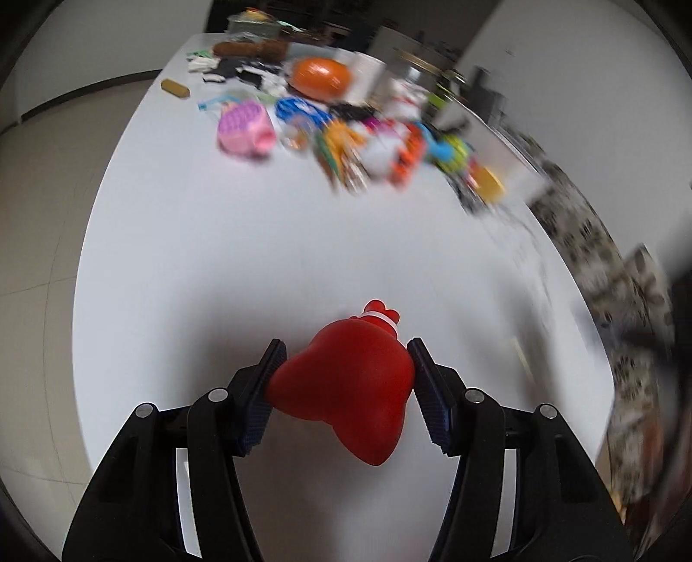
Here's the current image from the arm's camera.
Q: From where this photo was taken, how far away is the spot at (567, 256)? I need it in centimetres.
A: 109.6
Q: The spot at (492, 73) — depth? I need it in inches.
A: 53.1
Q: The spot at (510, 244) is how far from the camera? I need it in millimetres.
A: 373
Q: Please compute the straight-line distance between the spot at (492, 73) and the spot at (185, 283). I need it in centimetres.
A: 234.1
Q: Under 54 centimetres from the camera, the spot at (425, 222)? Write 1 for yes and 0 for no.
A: 1
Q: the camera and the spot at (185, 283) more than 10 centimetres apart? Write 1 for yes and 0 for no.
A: 1
